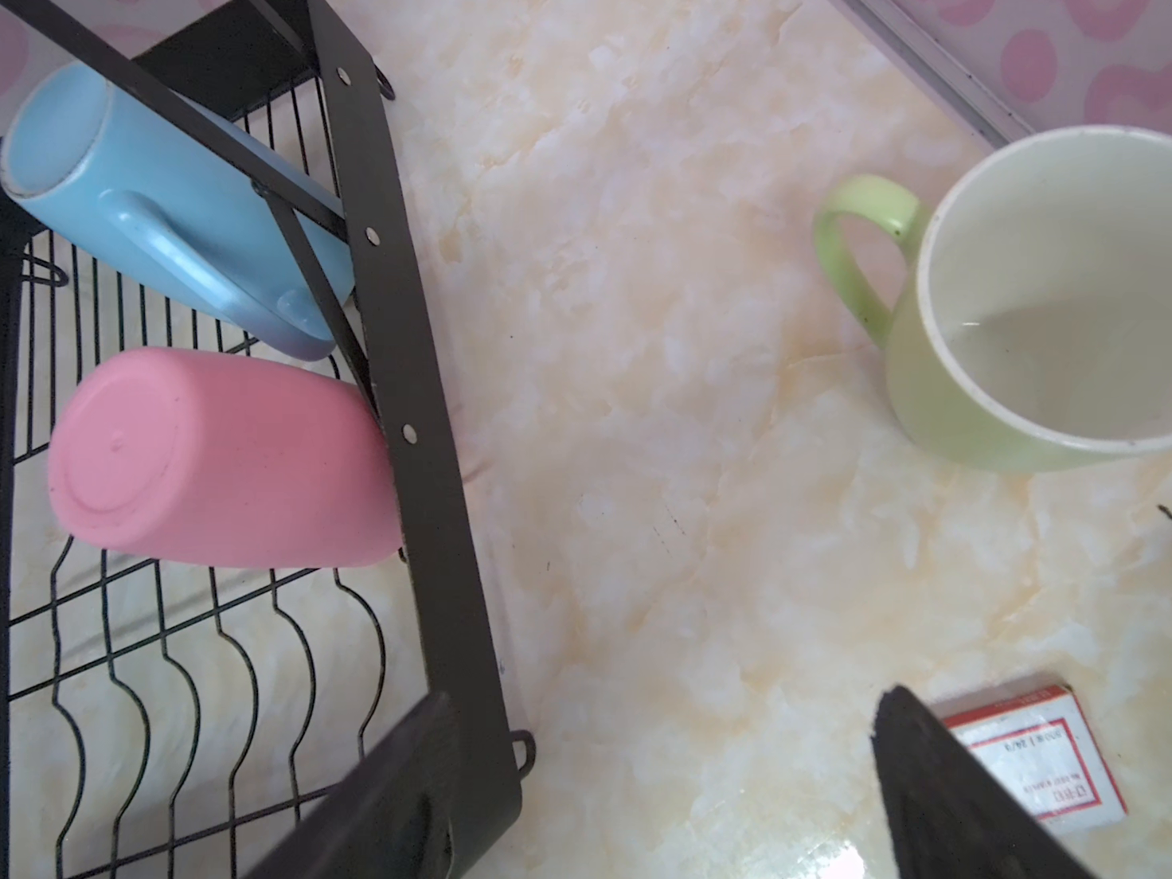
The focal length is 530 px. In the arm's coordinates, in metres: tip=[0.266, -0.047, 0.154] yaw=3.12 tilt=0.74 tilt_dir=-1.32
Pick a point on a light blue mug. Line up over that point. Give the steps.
Light blue mug: pixel (99, 165)
Where the gripper would land: (739, 626)
Error right in the picture ~ -0.209 m
Error up in the picture ~ 0.152 m
Picture right, in the arm's axes = (cos(yaw), sin(yaw)) = (cos(3.12), sin(3.12)) = (-1.000, 0.022)
Picture up, in the arm's axes = (-sin(yaw), cos(yaw)) = (-0.022, -1.000)
Move = error right * picture right + error up * picture up = -0.209 * (-1.000, 0.022) + 0.152 * (-0.022, -1.000) = (0.206, -0.157) m
Goal = tip + move = (0.266, -0.047) + (0.206, -0.157) = (0.472, -0.204) m
Distance to move = sqrt(0.206**2 + (-0.157)**2) = 0.259 m
Lined up before the move (within 0.02 m)? 0.259 >= 0.02, so no
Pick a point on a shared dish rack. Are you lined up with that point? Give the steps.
Shared dish rack: pixel (162, 725)
Where the gripper would land: (739, 626)
Error right in the picture ~ -0.288 m
Error up in the picture ~ -0.052 m
Picture right, in the arm's axes = (cos(yaw), sin(yaw)) = (cos(3.12), sin(3.12)) = (-1.000, 0.022)
Picture up, in the arm's axes = (-sin(yaw), cos(yaw)) = (-0.022, -1.000)
Move = error right * picture right + error up * picture up = -0.288 * (-1.000, 0.022) + (-0.052) * (-0.022, -1.000) = (0.289, 0.046) m
Goal = tip + move = (0.266, -0.047) + (0.289, 0.046) = (0.555, -0.001) m
Distance to move = sqrt(0.289**2 + 0.046**2) = 0.293 m
Lined up (within 0.02 m)? 0.293 >= 0.02, so no
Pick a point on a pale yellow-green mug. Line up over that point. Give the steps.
Pale yellow-green mug: pixel (1043, 298)
Where the gripper would land: (739, 626)
Error right in the picture ~ 0.122 m
Error up in the picture ~ 0.119 m
Picture right, in the arm's axes = (cos(yaw), sin(yaw)) = (cos(3.12), sin(3.12)) = (-1.000, 0.022)
Picture up, in the arm's axes = (-sin(yaw), cos(yaw)) = (-0.022, -1.000)
Move = error right * picture right + error up * picture up = 0.122 * (-1.000, 0.022) + 0.119 * (-0.022, -1.000) = (-0.125, -0.116) m
Goal = tip + move = (0.266, -0.047) + (-0.125, -0.116) = (0.141, -0.163) m
Distance to move = sqrt((-0.125)**2 + (-0.116)**2) = 0.171 m
Lined up before the move (within 0.02 m)? 0.171 >= 0.02, so no
